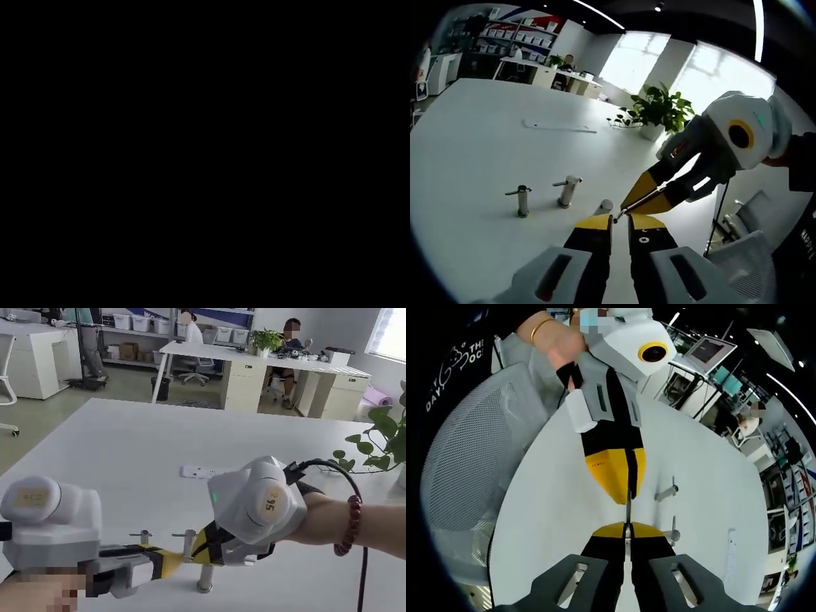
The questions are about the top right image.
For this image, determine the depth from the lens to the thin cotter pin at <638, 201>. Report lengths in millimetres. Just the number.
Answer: 138
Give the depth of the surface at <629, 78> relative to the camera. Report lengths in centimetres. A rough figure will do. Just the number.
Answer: 323
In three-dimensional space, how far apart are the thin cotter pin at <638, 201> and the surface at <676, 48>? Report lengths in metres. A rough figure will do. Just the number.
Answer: 3.27
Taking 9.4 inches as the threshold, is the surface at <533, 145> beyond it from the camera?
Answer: Yes
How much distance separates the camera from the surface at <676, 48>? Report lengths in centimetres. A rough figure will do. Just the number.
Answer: 218
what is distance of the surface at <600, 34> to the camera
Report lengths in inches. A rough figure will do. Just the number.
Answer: 157
